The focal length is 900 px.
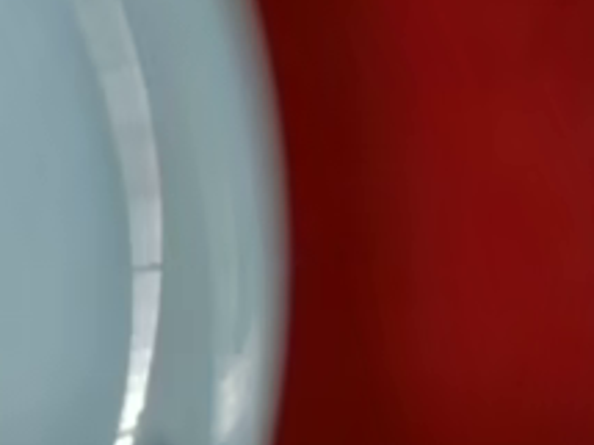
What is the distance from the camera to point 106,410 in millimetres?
100

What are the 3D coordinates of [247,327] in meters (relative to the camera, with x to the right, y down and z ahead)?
(-0.006, 0.012, 0.100)

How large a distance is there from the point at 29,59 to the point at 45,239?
2.1 cm

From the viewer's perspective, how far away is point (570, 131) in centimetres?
10.4

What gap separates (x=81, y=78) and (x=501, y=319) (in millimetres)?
54

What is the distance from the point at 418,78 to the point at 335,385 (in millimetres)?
36

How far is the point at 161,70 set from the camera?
0.100 meters

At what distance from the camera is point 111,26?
0.100 meters

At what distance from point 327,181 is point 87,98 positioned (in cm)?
2.9

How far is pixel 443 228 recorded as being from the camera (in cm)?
10.3

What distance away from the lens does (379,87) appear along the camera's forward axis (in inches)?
4.09

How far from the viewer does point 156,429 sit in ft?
0.327

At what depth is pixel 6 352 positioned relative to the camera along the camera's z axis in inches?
3.93

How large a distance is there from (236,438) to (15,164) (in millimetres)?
40

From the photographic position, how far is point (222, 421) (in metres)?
0.099

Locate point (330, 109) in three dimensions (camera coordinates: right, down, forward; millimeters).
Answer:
(3, -13, 104)

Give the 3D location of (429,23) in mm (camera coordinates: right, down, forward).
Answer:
(14, -22, 105)

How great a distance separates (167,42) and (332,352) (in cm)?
3.9
